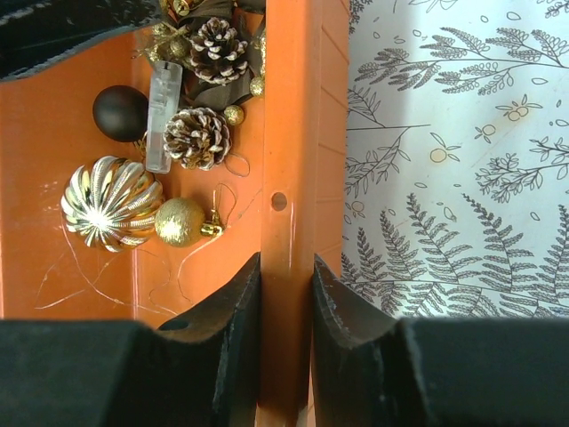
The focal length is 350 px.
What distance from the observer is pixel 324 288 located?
0.100m

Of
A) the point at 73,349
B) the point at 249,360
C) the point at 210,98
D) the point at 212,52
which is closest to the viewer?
the point at 73,349

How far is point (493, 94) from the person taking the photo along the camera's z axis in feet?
0.595

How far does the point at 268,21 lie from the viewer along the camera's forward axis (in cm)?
11.1

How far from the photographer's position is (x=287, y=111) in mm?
109

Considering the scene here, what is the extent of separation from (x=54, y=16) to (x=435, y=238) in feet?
0.691

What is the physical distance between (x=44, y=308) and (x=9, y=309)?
0.022 metres

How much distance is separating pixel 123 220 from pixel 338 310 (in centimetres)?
22.0

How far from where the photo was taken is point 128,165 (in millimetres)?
254

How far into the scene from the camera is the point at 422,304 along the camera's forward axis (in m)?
0.202

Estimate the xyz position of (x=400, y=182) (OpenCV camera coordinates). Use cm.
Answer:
(6.7, -2.1, 20.7)

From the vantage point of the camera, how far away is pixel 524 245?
0.574 feet

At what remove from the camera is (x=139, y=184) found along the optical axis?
25.7 cm

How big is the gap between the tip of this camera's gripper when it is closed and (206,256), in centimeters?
13.3

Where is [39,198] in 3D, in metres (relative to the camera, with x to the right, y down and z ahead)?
(-0.171, -0.013, 0.236)

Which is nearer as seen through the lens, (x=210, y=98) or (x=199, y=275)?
(x=210, y=98)

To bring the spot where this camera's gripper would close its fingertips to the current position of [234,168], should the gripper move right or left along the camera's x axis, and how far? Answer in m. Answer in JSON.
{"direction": "left", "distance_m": 0.037}

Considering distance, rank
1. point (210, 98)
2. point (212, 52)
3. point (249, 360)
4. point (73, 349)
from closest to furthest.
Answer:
1. point (73, 349)
2. point (249, 360)
3. point (212, 52)
4. point (210, 98)

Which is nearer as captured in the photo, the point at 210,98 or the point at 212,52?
the point at 212,52

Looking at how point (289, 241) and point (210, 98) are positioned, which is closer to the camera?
point (289, 241)

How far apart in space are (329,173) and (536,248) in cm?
11.2

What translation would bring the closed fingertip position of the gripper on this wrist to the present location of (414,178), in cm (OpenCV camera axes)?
(7.6, -4.2, 5.4)

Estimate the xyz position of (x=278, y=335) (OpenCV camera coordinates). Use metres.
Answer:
(-0.003, 0.039, 0.113)

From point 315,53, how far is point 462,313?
159 mm

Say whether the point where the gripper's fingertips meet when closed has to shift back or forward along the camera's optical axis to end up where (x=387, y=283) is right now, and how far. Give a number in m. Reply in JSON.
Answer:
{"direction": "forward", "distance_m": 0.064}

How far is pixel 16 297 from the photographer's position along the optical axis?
0.740ft

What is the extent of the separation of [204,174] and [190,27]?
0.100m
